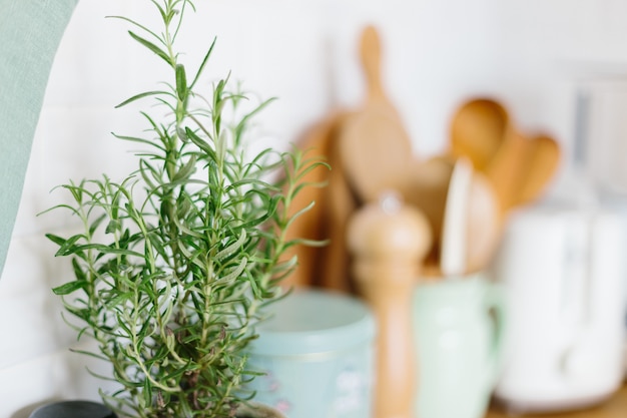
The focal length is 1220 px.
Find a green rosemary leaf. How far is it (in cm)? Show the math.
Pixel: (139, 96)
Opposite edges: (115, 106), (166, 91)
Span in pixels = √((166 − 115)² + (106 − 91)²) = 53 px
Actual span ≈ 3.1 cm
Distance = focal length × actual span ÷ span in pixels = 1220 × 3.1 ÷ 53 = 71.4 cm
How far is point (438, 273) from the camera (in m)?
1.006
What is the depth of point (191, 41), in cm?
89.1
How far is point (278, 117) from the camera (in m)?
1.003
